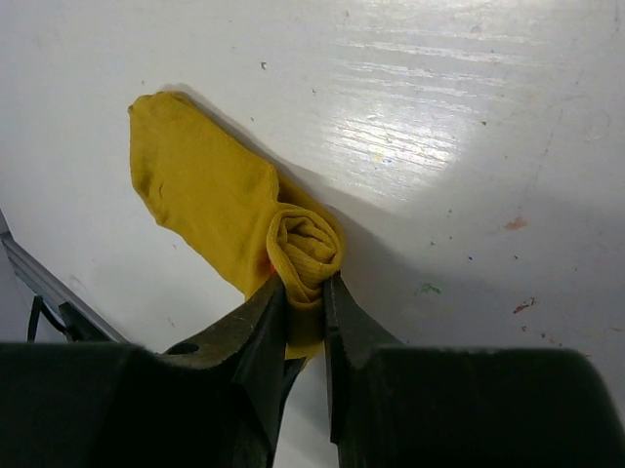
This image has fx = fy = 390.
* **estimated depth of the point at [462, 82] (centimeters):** 10.4
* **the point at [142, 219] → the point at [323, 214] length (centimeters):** 16.3
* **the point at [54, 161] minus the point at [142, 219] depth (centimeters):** 6.1
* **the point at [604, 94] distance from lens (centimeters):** 8.7
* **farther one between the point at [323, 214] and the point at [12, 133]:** point at [12, 133]
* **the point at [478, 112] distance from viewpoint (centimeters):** 10.5
